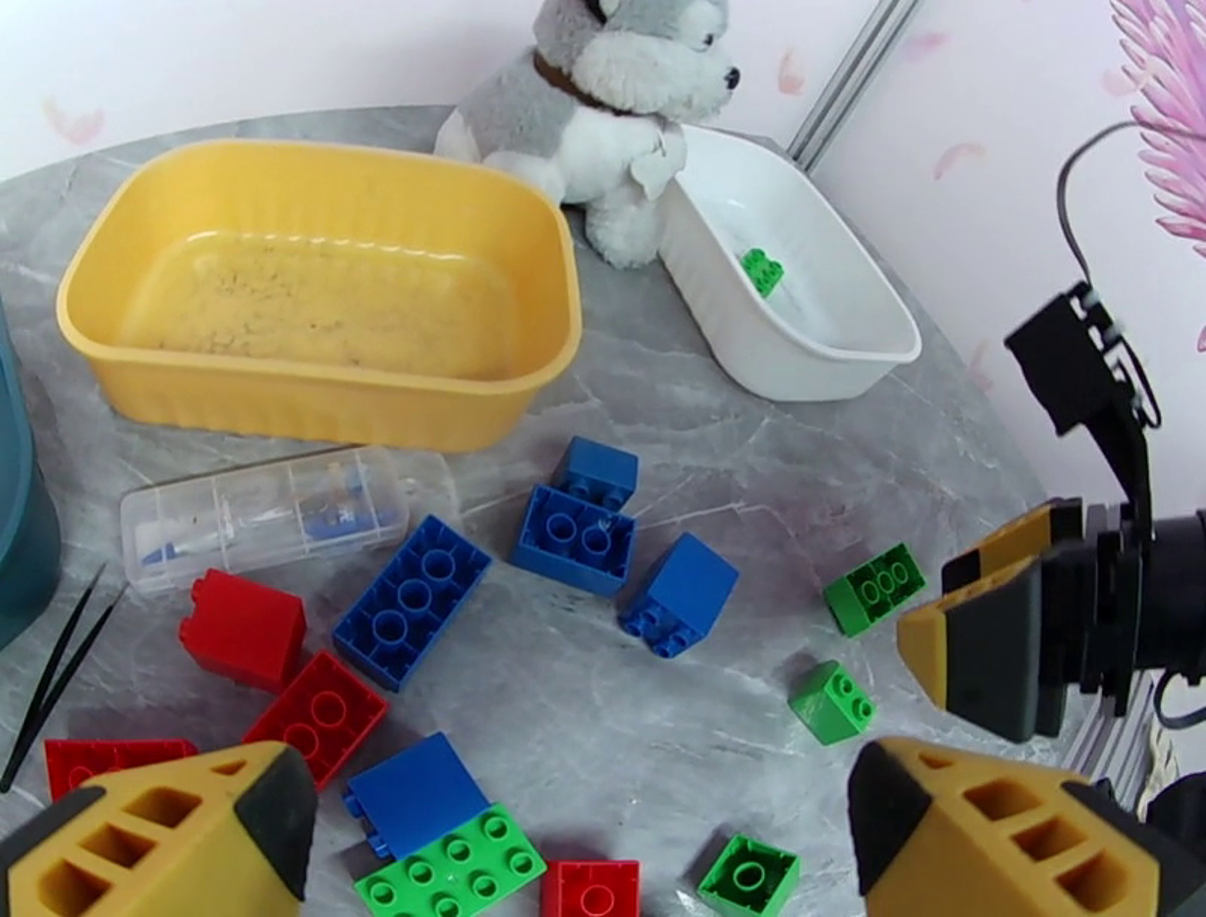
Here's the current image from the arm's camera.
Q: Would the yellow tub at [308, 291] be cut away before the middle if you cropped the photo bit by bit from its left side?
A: Yes
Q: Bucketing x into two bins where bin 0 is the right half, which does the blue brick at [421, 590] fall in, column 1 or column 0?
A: Column 1
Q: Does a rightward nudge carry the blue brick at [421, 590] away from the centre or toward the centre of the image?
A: Toward the centre
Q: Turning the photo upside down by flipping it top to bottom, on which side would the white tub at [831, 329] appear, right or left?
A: Right
